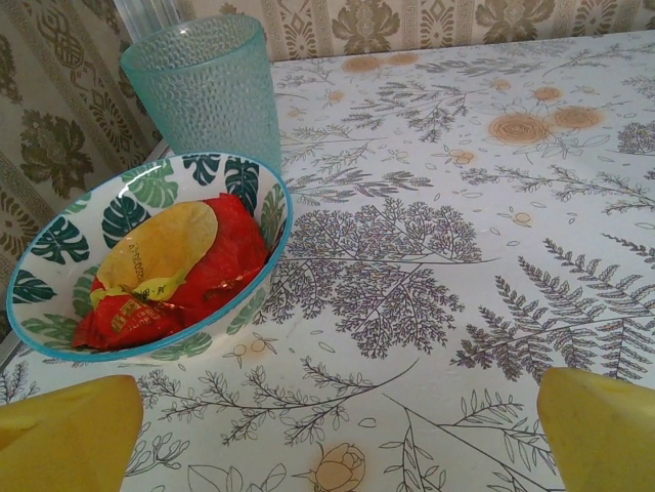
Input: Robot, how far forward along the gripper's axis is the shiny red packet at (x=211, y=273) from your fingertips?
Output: 0.073 m.
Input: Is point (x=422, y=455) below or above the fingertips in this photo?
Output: In the photo, point (x=422, y=455) is below the fingertips.
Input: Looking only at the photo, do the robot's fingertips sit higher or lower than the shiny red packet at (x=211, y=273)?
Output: The robot's fingertips are lower in the photo.
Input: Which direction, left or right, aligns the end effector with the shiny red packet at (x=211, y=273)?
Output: Going by the photo, left.
